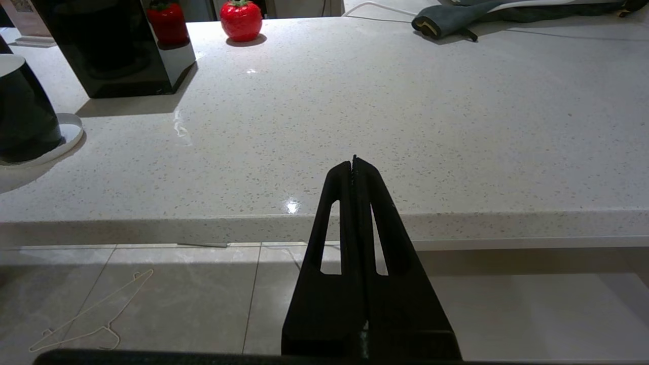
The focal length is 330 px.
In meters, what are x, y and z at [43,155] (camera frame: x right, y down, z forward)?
(-0.314, -0.028, 0.357)

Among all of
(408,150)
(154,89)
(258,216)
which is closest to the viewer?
(258,216)

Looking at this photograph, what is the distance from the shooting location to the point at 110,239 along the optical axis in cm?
30.3

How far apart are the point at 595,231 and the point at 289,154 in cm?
29.4

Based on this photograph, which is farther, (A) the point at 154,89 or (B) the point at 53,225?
(A) the point at 154,89

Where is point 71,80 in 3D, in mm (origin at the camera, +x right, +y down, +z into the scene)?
(-404, -157, 510)

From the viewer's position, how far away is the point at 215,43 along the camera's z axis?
1.941 ft

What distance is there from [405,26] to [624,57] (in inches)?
12.81

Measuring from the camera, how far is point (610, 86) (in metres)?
0.414

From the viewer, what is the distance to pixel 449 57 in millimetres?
491

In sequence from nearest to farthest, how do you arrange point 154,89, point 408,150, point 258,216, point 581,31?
point 258,216 < point 408,150 < point 154,89 < point 581,31

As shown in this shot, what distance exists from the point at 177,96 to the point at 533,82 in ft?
1.571

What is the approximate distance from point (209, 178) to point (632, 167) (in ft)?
1.354

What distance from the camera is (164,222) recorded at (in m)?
0.288

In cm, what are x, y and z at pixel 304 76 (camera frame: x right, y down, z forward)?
(-3.3, -15.1, 47.3)

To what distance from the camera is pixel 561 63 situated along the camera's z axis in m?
0.461

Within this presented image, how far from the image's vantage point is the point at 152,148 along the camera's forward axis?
36.6 centimetres

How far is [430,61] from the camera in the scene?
0.484 metres

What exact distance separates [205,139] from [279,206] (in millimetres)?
145

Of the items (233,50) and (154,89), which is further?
(233,50)

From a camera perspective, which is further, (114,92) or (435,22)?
(435,22)

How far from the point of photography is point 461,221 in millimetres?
288

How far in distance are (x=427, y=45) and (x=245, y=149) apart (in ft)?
1.147
